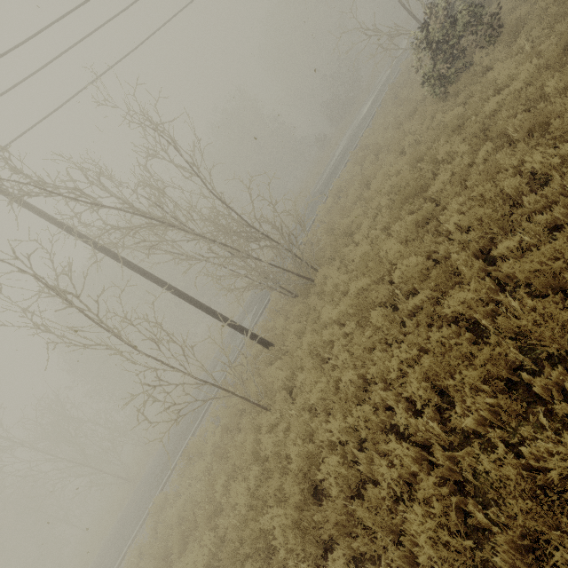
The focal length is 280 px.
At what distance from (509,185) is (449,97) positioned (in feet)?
24.3

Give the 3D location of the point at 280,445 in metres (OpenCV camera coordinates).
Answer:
(-0.08, 3.98, 6.98)

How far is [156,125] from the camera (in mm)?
7676

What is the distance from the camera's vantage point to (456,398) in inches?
155

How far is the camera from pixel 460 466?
3.53 m

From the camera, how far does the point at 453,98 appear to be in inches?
378

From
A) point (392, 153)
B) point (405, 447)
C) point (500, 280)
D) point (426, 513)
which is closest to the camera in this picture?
point (426, 513)

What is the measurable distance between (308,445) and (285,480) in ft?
2.70

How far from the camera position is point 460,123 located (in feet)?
27.6

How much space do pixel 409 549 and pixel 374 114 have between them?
24511 mm

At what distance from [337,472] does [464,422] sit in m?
2.33

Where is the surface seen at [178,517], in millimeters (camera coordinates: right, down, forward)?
(-3585, 7971, 9680)

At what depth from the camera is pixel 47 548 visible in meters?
25.4

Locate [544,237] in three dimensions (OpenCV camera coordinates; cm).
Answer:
(396, -71, 432)

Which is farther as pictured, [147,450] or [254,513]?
[147,450]

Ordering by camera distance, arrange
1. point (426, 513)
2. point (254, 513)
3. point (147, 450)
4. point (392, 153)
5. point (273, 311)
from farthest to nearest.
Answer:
point (147, 450)
point (273, 311)
point (392, 153)
point (254, 513)
point (426, 513)

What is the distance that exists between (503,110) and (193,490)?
14325 millimetres

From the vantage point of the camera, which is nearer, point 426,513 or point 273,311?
point 426,513

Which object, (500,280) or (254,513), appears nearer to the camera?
(500,280)

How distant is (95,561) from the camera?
1736 cm

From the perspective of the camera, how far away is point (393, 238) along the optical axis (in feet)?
25.9

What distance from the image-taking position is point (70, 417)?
23875 mm

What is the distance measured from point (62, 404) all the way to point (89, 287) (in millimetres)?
14113
